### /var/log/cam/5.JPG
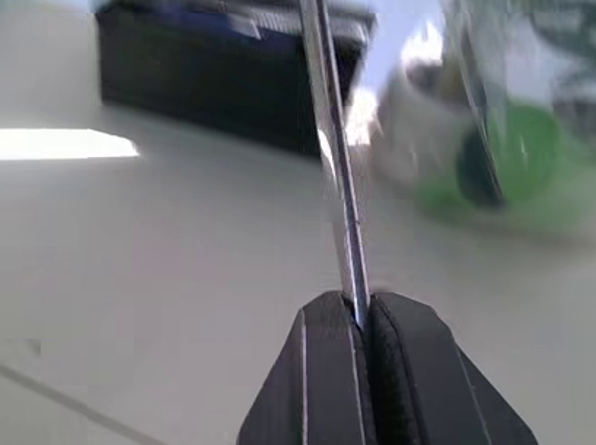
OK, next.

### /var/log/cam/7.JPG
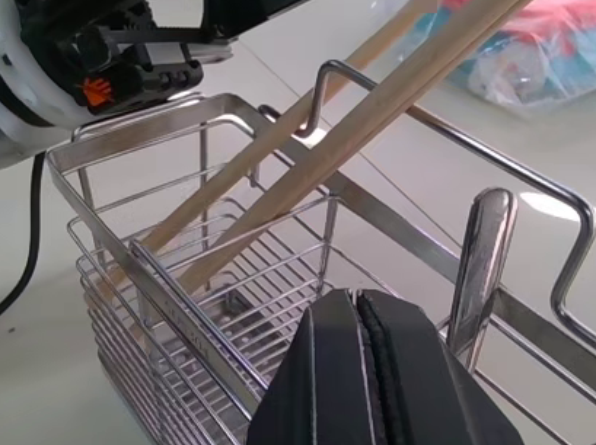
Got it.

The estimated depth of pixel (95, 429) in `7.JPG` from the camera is 268 mm.
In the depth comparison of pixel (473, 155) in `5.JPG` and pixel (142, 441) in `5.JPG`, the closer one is pixel (142, 441) in `5.JPG`.
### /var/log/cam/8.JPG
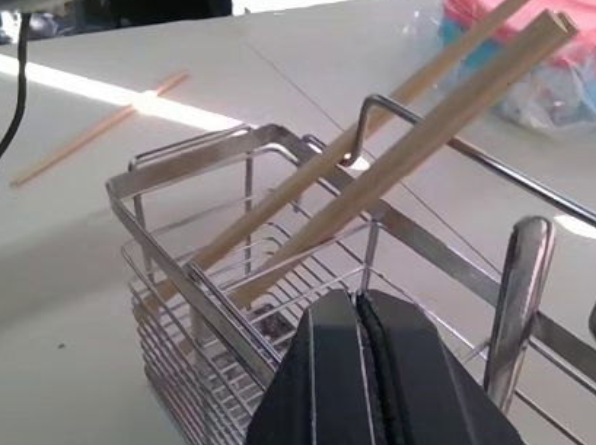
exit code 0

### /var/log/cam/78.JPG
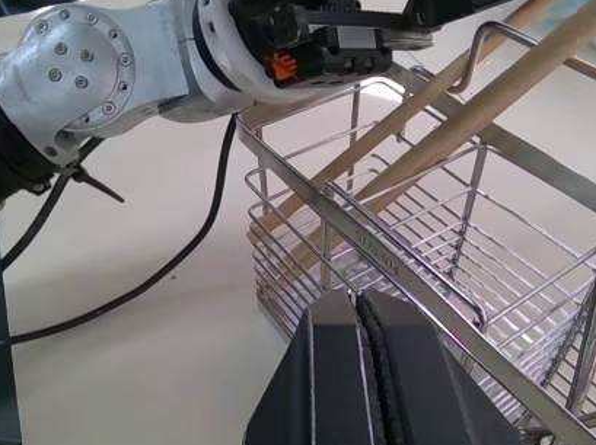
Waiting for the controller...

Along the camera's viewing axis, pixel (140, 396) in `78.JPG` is 303 mm out.
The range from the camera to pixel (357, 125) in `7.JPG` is 189 mm.
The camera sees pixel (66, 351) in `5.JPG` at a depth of 269 mm.
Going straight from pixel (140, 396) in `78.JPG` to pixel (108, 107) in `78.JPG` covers 155 mm.
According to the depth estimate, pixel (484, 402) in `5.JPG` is 66 mm from the camera.
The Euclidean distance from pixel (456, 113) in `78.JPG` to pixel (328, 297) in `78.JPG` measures 143 mm.
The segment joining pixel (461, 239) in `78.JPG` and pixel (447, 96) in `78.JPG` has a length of 141 mm.
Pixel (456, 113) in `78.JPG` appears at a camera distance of 210 mm.
